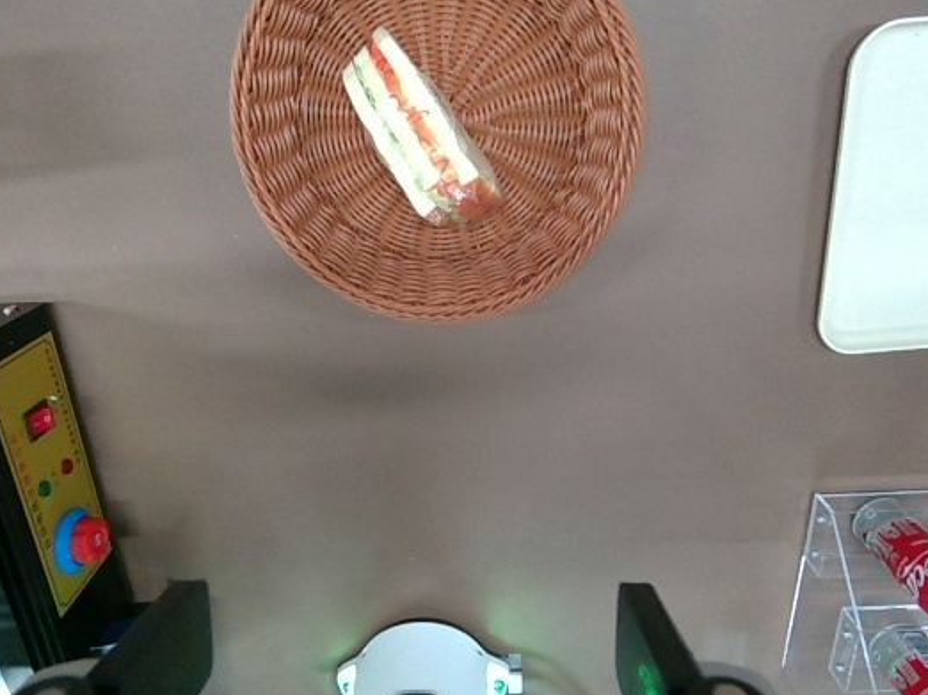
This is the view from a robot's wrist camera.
**Question:** is the sandwich @ [418, 132] too far away for the fingertips if they can only reach 10 centimeters?
**Answer:** yep

**Question:** So in this frame, is the gripper off to the left or the right of the round reddish-brown wicker basket @ [306, 201]?
**Answer:** right

**Question:** Does a 23 centimeters forward stroke of the gripper leave the fingertips short of the round reddish-brown wicker basket @ [306, 201]?
**Answer:** yep

